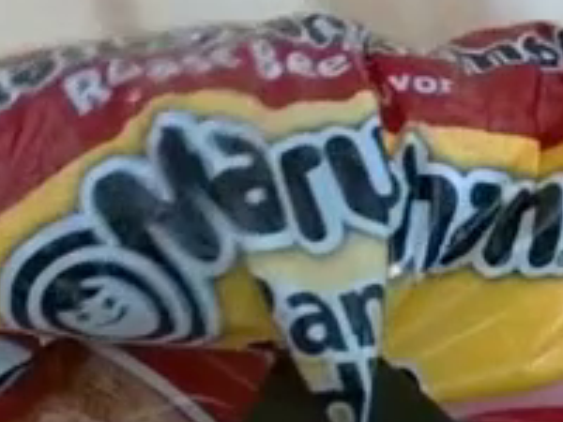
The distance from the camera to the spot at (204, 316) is 98 mm.
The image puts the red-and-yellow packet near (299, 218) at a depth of 93 mm.
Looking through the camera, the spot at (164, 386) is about 111 mm away.
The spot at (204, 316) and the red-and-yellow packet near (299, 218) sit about 15 mm from each other.
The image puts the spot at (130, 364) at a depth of 111 mm.
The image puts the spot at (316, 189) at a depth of 93 mm.
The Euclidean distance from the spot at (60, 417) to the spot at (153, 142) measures 41 mm.
